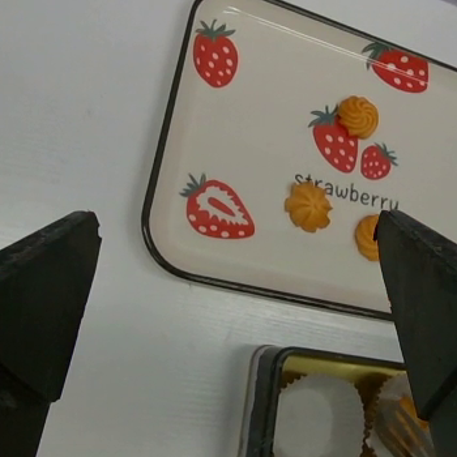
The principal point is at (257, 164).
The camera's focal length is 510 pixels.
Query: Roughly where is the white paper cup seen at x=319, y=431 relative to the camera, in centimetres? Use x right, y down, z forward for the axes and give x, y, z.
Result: [4.6, 19.8, 37.5]
